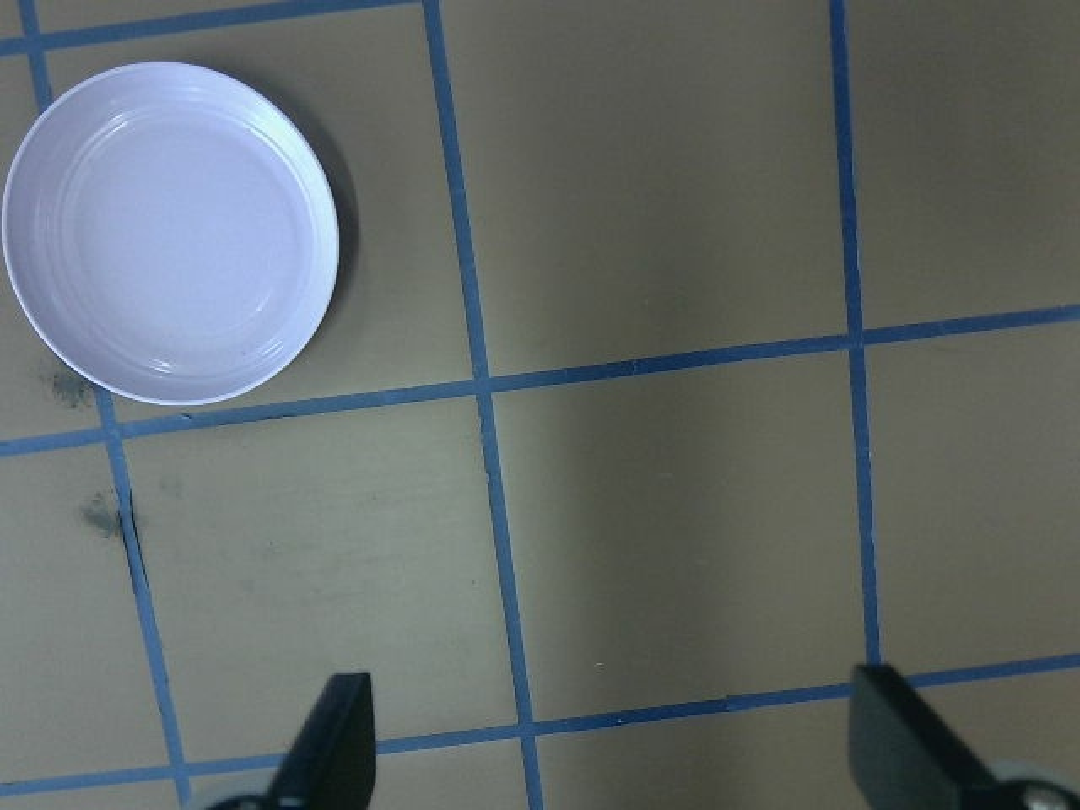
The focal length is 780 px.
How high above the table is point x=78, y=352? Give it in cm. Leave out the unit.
2.0
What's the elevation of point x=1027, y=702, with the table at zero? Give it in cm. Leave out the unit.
0.0
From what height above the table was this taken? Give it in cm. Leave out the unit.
49.7
